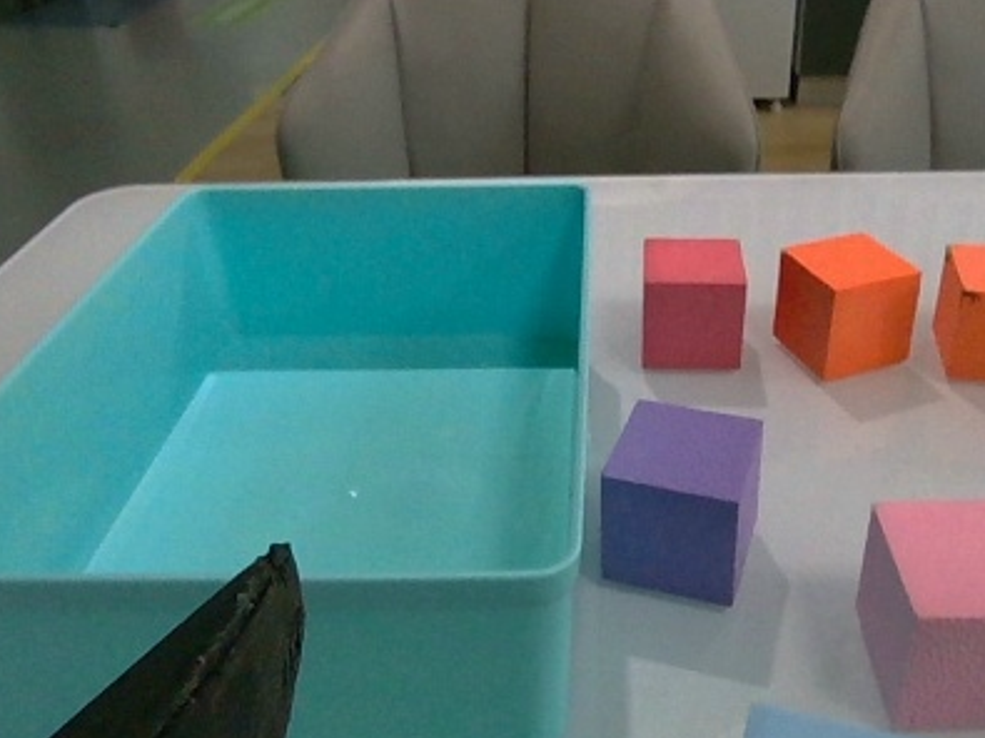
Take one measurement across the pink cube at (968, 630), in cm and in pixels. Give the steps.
Physical size: about 8.5 cm
Edges: (968, 499), (968, 729)
Size in pixels = 729 - 499 = 230 px
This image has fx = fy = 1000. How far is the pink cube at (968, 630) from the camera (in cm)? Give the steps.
Distance = focal length * physical size / size in pixels = 1000 * 8.5 / 230 = 37.0 cm
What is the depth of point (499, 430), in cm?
54.6
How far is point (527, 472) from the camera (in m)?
0.515
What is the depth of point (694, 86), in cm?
97.4
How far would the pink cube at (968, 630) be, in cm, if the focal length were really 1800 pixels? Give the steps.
Distance = focal length * physical size / size in pixels = 1800 * 8.5 / 230 = 66.5 cm
